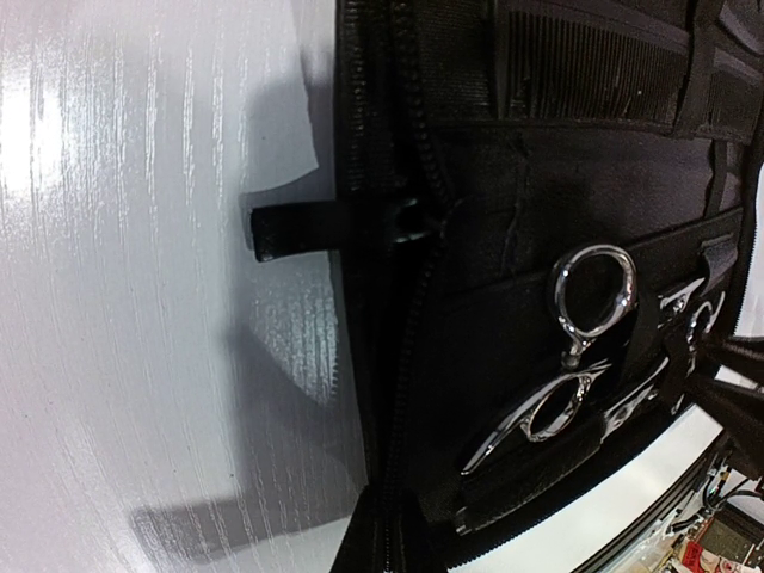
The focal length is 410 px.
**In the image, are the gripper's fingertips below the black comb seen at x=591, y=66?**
yes

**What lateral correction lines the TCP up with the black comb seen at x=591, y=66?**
0.042 m to the right

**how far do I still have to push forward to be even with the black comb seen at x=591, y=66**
0.017 m

